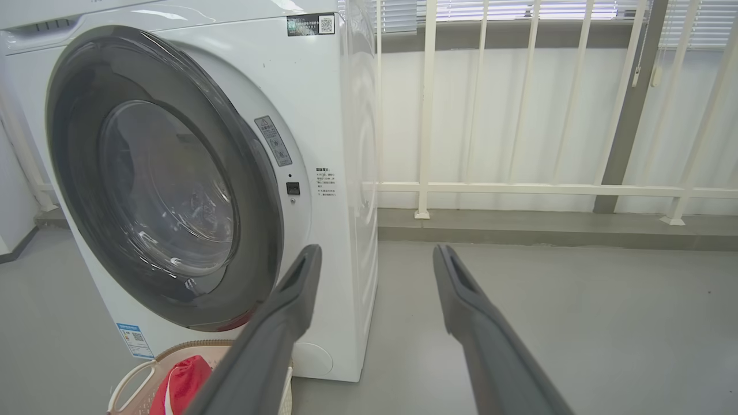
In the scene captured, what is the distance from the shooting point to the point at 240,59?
406 mm

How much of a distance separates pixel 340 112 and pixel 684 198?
1703mm

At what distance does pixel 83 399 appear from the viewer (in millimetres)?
632

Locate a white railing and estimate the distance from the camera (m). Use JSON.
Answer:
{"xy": [426, 115], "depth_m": 1.246}

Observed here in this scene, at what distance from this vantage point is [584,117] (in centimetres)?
129.6

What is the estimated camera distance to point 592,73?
4.005 feet

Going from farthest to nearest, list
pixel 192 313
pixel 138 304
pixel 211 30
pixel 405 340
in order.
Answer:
pixel 405 340, pixel 138 304, pixel 192 313, pixel 211 30

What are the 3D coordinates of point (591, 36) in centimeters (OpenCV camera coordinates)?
(94.8, -82.9, 115.8)

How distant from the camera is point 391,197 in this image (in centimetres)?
152.1

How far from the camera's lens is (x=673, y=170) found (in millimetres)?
1277

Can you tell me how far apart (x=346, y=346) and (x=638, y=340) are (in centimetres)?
80.2

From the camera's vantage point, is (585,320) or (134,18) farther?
(585,320)

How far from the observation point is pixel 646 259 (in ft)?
3.72

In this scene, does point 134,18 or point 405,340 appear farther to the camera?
point 405,340

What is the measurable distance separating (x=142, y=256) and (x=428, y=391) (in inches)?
26.40

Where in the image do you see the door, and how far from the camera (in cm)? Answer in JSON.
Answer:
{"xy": [74, 144], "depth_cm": 46.8}

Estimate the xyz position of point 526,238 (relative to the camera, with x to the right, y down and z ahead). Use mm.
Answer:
(711, 38, 1281)

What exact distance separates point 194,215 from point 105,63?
0.29 m

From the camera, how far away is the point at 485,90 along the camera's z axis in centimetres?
128.2
